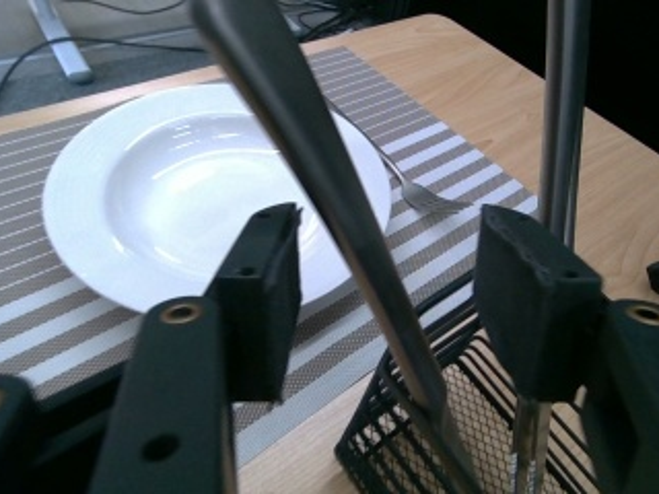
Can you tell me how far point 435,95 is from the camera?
0.441 metres

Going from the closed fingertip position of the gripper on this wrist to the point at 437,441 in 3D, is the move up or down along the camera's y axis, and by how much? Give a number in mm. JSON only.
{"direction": "down", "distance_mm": 46}

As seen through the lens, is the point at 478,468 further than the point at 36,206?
No

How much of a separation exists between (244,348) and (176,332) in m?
0.014

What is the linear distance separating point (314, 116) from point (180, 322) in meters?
0.041

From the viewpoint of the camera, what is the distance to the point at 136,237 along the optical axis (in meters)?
0.279

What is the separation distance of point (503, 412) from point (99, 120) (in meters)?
0.316

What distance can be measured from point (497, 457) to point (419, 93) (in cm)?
33.9

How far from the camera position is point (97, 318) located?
0.259 meters

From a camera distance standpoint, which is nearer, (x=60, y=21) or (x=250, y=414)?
(x=250, y=414)

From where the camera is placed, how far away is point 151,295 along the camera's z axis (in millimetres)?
236

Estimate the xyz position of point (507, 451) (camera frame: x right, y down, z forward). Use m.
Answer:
(0.097, 0.111, 0.234)

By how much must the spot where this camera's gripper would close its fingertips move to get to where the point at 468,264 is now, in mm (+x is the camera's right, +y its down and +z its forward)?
(81, 6, 200)

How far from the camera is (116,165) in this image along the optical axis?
11.67 inches

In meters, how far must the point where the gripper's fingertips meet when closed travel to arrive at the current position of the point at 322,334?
0.163

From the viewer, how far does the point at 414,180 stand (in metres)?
0.359

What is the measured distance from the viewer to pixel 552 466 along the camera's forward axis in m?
0.222

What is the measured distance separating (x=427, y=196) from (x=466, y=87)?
0.599 ft

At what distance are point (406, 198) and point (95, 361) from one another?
23.1 centimetres

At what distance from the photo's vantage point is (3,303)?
25.9 cm

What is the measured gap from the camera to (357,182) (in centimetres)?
8.6

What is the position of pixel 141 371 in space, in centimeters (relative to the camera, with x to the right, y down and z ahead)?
(-2.5, 1.7, 6.2)

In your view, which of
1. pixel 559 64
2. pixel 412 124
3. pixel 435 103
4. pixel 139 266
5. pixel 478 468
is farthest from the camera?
pixel 435 103

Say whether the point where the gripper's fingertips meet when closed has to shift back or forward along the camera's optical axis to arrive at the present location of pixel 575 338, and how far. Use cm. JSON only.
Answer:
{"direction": "back", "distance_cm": 3.5}

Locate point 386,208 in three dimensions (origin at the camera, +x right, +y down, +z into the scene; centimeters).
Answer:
(3.7, -2.5, 28.6)

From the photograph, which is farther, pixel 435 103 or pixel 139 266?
pixel 435 103

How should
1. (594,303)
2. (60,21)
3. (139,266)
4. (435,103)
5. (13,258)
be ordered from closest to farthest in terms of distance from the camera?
1. (594,303)
2. (139,266)
3. (13,258)
4. (435,103)
5. (60,21)
